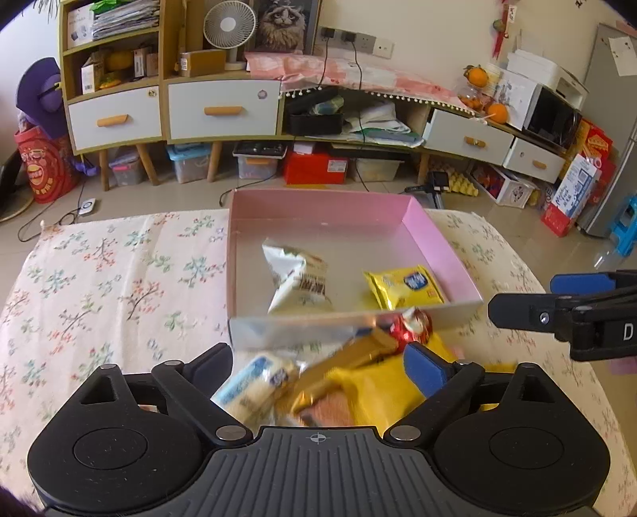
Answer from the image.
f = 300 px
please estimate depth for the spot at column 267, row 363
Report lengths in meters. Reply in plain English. The spot at column 267, row 363 has a depth from the camera of 0.229 m.
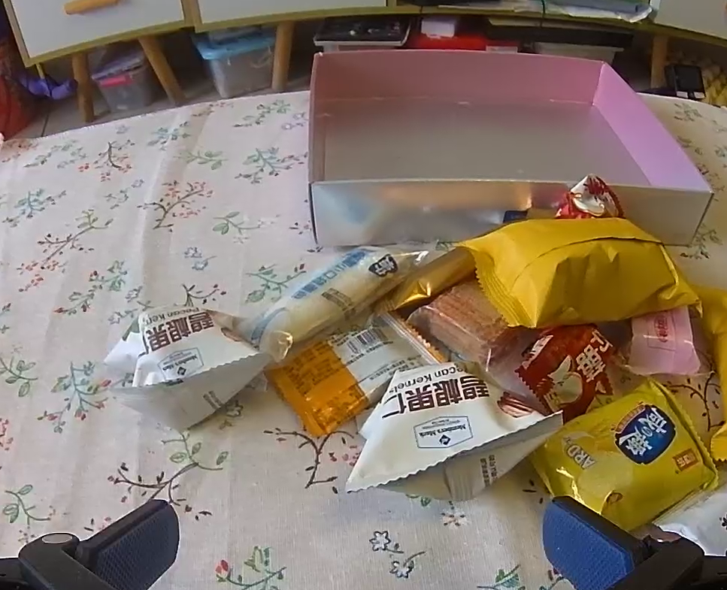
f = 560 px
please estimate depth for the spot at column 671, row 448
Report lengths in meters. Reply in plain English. The spot at column 671, row 448 has a depth from the camera of 0.207 m.
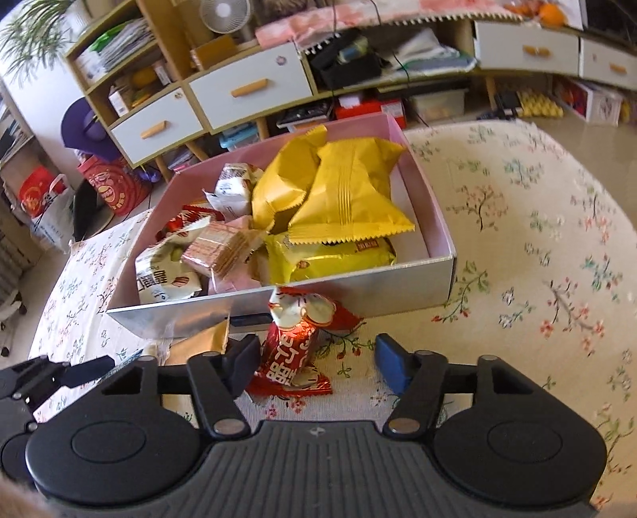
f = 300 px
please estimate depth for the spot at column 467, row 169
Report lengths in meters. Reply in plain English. The spot at column 467, row 169 has a depth from the camera of 0.240 m.
